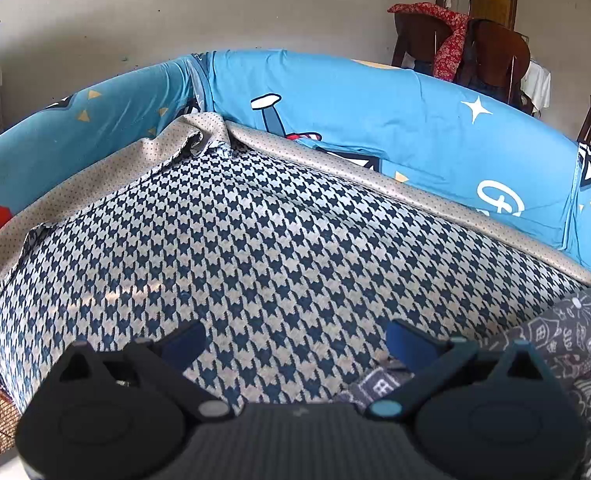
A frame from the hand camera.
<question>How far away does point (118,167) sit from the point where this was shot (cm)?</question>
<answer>39.3 cm.</answer>
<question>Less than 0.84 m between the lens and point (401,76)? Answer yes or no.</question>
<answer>Yes.</answer>
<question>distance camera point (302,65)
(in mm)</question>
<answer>418 mm.</answer>
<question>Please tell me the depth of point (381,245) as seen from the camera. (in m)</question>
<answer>0.317 m.</answer>
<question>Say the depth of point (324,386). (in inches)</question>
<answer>8.2 in.</answer>
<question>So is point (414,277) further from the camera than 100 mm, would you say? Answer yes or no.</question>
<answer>Yes.</answer>
